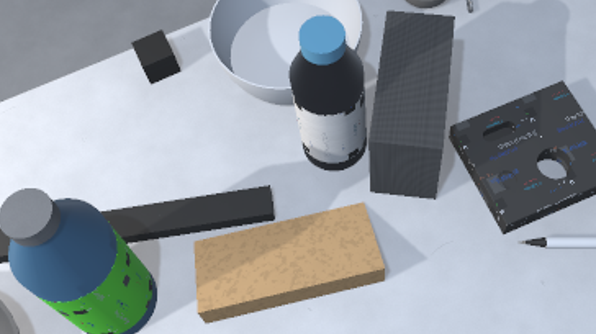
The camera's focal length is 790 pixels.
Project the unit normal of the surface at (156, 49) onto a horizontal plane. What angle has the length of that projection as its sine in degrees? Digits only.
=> 1
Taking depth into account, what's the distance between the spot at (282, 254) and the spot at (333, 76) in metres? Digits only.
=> 0.145
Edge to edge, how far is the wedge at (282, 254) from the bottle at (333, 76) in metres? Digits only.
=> 0.031
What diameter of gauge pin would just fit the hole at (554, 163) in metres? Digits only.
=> 0.026
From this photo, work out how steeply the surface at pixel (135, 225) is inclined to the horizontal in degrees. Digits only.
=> 1
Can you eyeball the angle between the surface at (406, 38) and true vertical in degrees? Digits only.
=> 90
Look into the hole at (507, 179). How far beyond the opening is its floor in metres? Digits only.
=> 0.003
